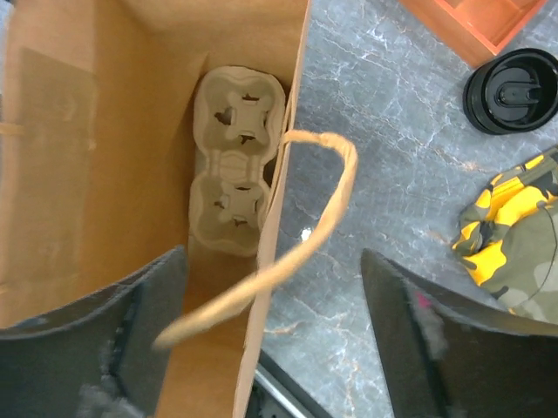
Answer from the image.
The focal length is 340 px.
What is the true 3D distance from the spot at pixel 122,387 to the spot at pixel 421,385? A rough figure will do. Answer in a sentence.
The spot at pixel 122,387 and the spot at pixel 421,385 sit about 79 millimeters from each other.
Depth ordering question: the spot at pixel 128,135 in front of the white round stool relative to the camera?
I don't see a white round stool.
Is a pulp cup carrier in the frame?
yes
